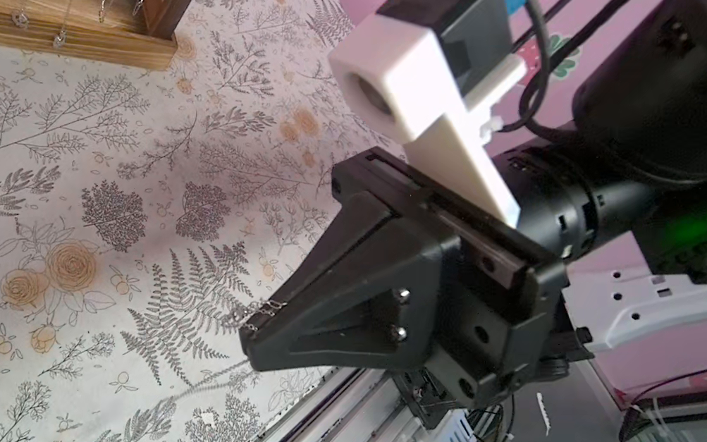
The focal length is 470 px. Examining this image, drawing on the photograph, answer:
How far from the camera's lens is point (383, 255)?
184 millimetres

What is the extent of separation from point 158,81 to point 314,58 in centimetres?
25.4

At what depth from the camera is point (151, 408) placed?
329 mm

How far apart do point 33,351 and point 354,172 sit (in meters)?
0.250

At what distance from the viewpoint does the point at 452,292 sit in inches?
7.76

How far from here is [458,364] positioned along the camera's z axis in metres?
0.205

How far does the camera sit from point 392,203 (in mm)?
198

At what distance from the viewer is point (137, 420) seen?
1.044 feet

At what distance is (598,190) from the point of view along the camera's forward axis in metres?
0.229

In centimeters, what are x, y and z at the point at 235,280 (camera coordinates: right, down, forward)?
(-10.9, 5.1, 42.2)

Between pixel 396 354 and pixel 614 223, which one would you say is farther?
pixel 614 223

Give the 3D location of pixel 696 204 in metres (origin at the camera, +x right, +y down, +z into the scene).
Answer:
(0.132, -0.007, 0.239)

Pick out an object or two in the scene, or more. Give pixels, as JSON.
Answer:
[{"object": "silver necklace", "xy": [265, 311]}]

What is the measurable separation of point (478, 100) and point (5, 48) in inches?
15.63

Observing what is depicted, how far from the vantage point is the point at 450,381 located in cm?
21.2

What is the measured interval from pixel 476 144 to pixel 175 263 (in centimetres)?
29.4

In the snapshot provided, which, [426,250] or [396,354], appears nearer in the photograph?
[426,250]

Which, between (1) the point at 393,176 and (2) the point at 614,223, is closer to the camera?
(1) the point at 393,176
